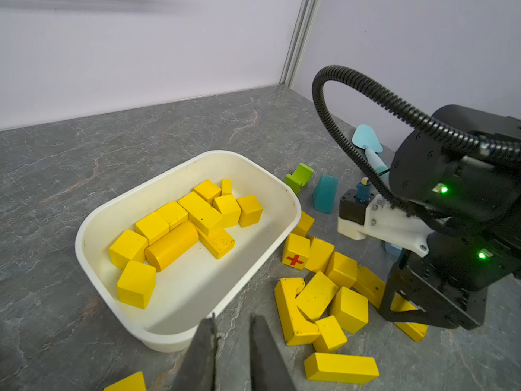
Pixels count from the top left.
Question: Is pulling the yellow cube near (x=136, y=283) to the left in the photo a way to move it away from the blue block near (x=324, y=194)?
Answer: yes

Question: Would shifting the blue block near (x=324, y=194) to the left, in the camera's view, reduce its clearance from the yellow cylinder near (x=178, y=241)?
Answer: yes

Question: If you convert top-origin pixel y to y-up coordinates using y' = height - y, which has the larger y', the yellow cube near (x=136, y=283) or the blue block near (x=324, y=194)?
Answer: the blue block

